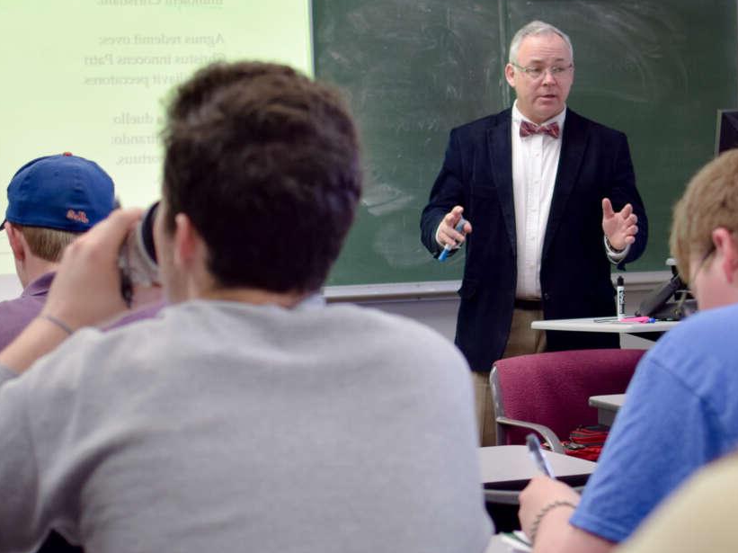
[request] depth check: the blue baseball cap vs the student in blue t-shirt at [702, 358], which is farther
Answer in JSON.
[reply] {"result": "blue baseball cap"}
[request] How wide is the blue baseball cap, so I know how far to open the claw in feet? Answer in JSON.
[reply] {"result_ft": 0.5}
